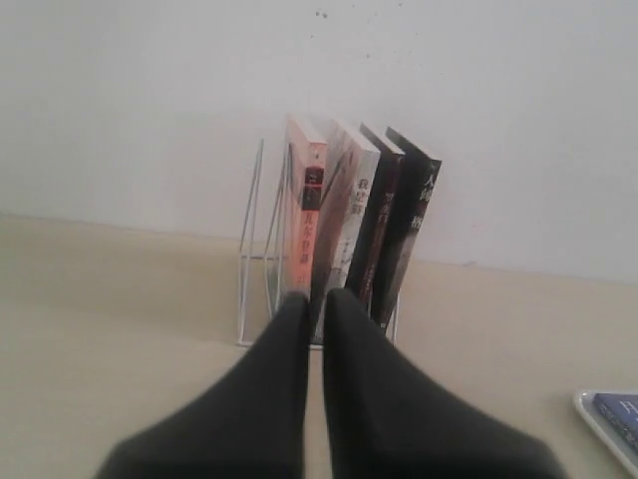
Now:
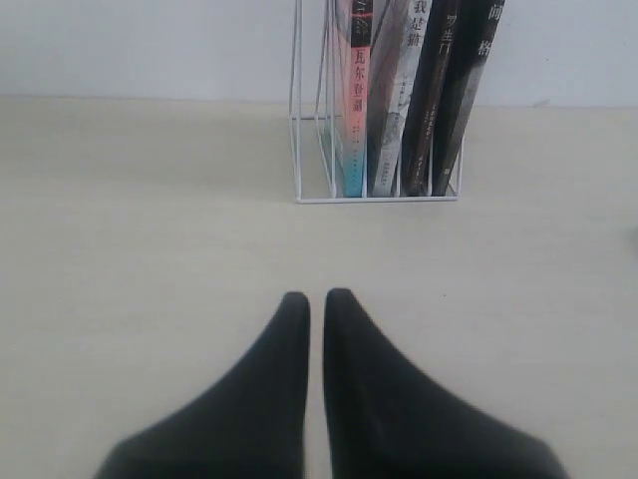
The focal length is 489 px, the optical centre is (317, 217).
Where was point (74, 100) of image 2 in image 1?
[26, 220]
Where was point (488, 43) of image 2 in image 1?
[420, 218]
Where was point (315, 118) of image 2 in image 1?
[264, 258]
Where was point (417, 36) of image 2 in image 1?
[359, 206]
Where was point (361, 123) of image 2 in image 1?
[306, 274]
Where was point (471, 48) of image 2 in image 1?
[405, 220]
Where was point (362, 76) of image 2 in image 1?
[310, 234]
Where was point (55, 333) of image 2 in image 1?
out of view
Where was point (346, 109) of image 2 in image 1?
[293, 261]
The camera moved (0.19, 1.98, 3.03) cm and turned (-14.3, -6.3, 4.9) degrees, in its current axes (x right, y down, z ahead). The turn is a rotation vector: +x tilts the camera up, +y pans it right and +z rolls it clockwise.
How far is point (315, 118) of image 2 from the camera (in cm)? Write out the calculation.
Match in image 1: (264, 258)
Lens distortion: small
Corrected for the turn = (264, 258) rotated by (14.3, 6.3, -4.9) degrees = (316, 137)
Disparity in y = 137 - 118 = 19 px
Pixels from centre = 137 - 217 = -80 px
Depth = (focal length · move down - pixels from centre · move ahead) / disparity = (489 · 1.98 - (-80) · 3.03) / 19 = (968.22 - (-242.4)) / 19 = 1210.62 / 19 = 63.7 cm
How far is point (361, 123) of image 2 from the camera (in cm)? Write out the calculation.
Match in image 1: (306, 274)
Lens distortion: small
Corrected for the turn = (306, 274) rotated by (14.3, 6.3, -4.9) degrees = (360, 150)
Disparity in y = 150 - 123 = 27 px
Pixels from centre = 150 - 217 = -67 px
Depth = (focal length · move down - pixels from centre · move ahead) / disparity = (489 · 1.98 - (-67) · 3.03) / 27 = (968.22 - (-203.01)) / 27 = 1171.23 / 27 = 43.4 cm
